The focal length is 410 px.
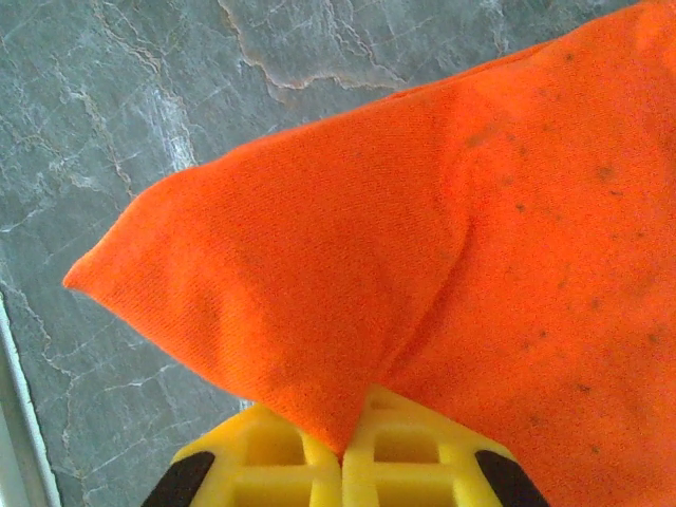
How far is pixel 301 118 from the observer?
0.146 m

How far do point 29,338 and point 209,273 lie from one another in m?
0.137

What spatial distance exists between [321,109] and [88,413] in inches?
5.71

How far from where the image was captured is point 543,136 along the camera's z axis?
0.401 ft

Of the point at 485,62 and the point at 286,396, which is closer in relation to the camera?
the point at 286,396

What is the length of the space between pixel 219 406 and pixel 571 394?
0.121 metres

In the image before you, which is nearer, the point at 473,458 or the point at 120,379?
the point at 473,458

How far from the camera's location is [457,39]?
14.1 centimetres

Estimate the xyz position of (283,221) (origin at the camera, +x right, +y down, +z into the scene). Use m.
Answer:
(-0.011, -0.005, 0.076)

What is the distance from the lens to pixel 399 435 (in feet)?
0.233

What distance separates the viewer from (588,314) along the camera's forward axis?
127mm

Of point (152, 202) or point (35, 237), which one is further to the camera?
point (35, 237)

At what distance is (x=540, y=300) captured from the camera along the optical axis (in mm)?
128

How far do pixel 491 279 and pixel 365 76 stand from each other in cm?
8.1

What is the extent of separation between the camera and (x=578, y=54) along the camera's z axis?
12.1 cm

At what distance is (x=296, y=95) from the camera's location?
146 millimetres

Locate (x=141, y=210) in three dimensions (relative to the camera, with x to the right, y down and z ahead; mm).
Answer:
(-35, -7, 72)
